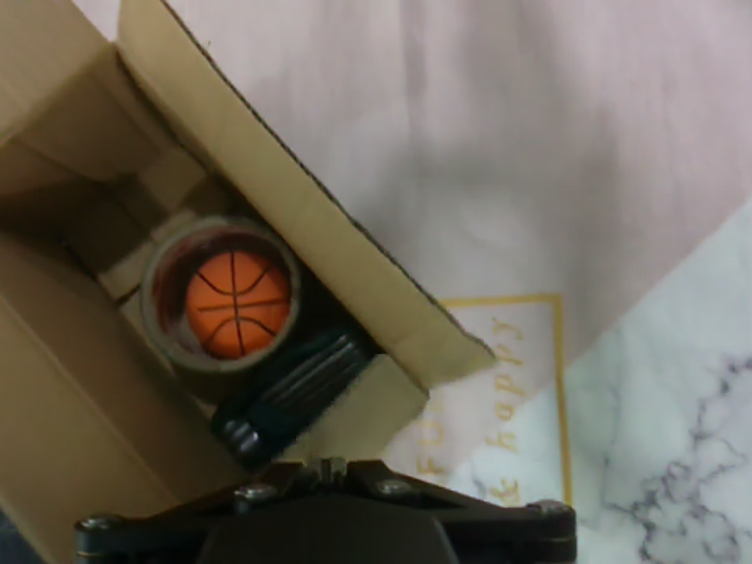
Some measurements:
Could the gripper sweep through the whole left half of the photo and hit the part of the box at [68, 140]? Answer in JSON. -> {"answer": "yes"}
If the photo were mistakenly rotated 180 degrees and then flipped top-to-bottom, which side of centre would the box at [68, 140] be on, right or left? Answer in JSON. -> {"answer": "right"}
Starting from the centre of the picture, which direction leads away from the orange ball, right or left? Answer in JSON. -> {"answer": "right"}
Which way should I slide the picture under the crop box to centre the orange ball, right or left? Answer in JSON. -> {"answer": "right"}
